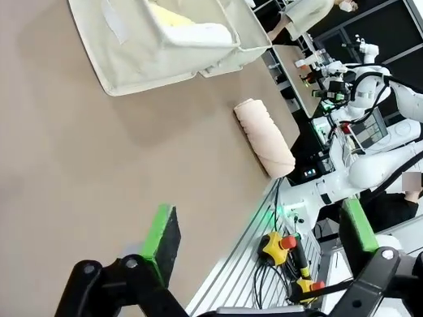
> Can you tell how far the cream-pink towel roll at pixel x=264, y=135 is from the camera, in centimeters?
72.6 cm
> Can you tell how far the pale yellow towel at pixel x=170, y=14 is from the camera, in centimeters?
52.6 cm
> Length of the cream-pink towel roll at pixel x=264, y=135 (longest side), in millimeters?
211 mm
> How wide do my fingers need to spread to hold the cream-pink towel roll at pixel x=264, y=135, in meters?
0.082 m
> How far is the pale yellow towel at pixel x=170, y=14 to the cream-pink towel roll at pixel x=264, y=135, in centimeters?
36.3 cm
